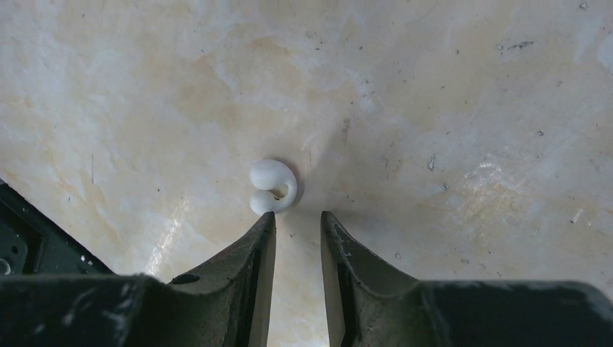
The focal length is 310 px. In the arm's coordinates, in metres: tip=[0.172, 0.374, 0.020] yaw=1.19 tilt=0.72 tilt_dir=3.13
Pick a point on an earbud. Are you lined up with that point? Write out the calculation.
Earbud: at (271, 175)
Spot straight below the gripper: (303, 213)
Gap right in the image ≈ -0.013 m
Gap up in the image ≈ 0.021 m
Image right, in the arm's axes = (cos(yaw), sin(yaw)) = (cos(1.19), sin(1.19)) = (0.372, 0.928)
Image up, in the arm's axes = (-sin(yaw), cos(yaw)) = (-0.928, 0.372)
Move = gap right × image right + gap up × image up = -0.013 × (0.372, 0.928) + 0.021 × (-0.928, 0.372) = (-0.024, -0.004) m
Target = tip + move = (0.172, 0.374) + (-0.024, -0.004) = (0.148, 0.370) m
Length of the move = √((-0.024)² + (-0.004)²) = 0.024 m
Lined up (within 0.02 m)? 0.024 ≥ 0.02, so no
